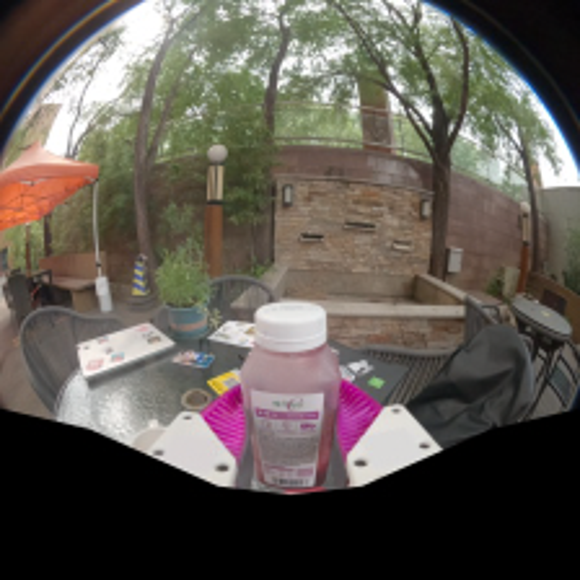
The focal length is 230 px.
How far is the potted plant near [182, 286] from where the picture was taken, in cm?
I'd say 60 cm.
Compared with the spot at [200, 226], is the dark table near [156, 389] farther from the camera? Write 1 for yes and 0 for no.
0
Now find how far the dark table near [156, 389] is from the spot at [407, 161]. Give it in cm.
Roughly 411 cm in a straight line.
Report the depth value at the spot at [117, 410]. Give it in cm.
Its depth is about 30 cm.
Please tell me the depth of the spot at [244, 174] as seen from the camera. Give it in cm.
It's about 254 cm away.
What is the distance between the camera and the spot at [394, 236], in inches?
Somewhere near 126 in.
